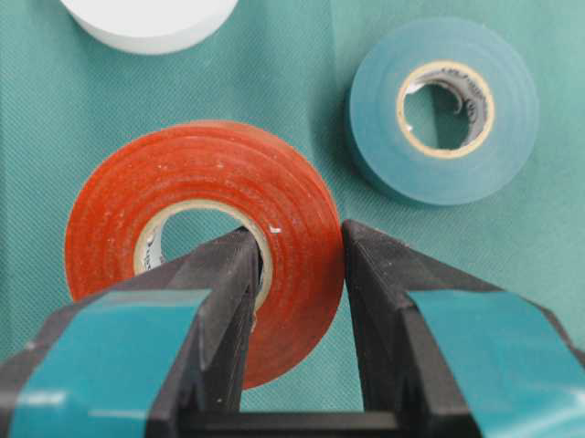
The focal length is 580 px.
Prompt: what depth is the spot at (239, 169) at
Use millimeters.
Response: 131 mm

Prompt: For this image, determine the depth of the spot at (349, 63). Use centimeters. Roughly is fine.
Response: 23 cm

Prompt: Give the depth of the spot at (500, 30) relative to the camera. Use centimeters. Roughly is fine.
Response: 24 cm

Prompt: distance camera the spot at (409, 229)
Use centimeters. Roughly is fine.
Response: 23 cm

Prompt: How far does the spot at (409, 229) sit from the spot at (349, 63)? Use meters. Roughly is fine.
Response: 0.07 m

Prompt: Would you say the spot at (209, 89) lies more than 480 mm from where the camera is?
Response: nope

